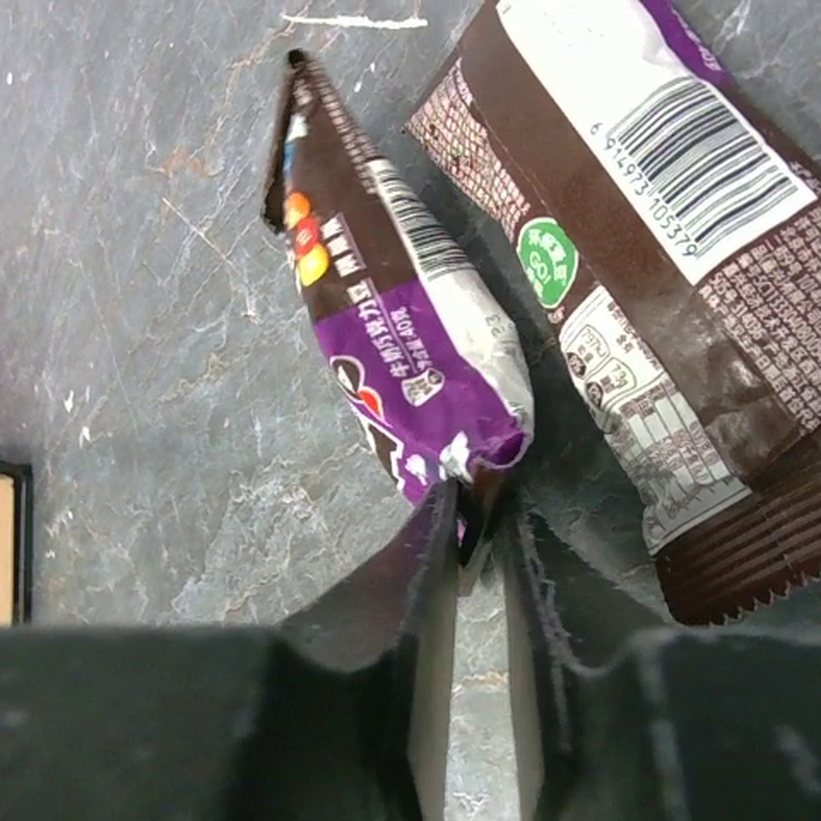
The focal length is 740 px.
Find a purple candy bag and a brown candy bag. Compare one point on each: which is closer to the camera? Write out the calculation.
Purple candy bag: pixel (399, 325), depth: about 14.8 cm
Brown candy bag: pixel (724, 291), depth: about 11.2 cm
Comparison: 11.2 < 14.8
Closer: brown candy bag
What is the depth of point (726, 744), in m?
0.031
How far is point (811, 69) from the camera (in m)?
0.123
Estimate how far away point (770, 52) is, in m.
0.127
